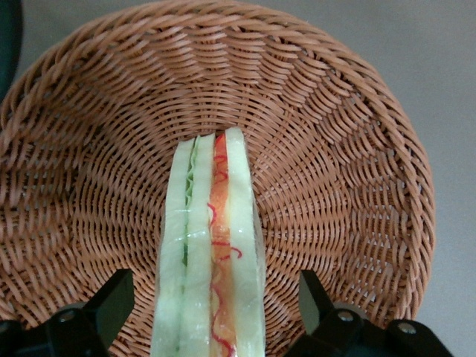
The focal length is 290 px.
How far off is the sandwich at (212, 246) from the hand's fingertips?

It measures 28 mm.

